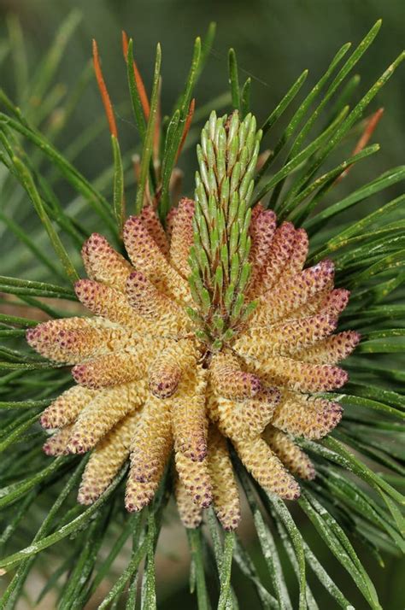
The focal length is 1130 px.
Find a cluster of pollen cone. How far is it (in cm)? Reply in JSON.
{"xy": [194, 378], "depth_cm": 20.6}
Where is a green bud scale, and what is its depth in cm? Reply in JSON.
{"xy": [224, 224], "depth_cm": 19.9}
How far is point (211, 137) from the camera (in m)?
0.200
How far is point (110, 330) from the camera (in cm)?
20.9
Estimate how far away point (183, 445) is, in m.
0.193
